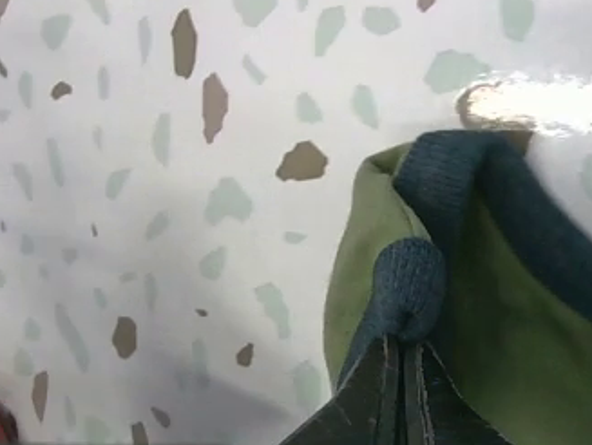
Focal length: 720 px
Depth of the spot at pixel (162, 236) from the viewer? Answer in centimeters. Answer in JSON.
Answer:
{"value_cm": 25.3}
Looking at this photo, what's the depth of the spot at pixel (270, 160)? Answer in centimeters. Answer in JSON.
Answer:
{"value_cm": 21.2}
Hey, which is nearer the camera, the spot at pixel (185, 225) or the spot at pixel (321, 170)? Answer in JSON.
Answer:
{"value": "spot at pixel (321, 170)"}
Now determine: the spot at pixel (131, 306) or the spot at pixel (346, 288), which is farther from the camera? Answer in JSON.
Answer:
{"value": "spot at pixel (131, 306)"}
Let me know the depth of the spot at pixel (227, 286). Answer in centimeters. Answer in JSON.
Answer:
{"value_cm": 23.2}
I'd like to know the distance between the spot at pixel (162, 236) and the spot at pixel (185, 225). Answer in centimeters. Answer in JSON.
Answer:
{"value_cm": 1.4}
